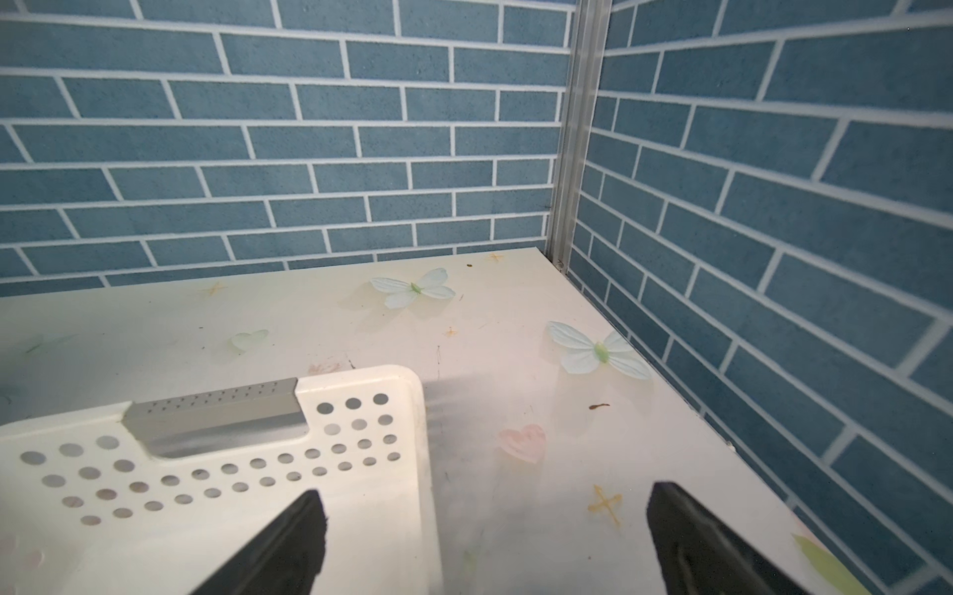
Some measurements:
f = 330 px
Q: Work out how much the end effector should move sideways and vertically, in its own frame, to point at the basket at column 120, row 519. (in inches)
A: 8.3 in to the left, 3.9 in down
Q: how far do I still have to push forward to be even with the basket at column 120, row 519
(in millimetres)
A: 58 mm
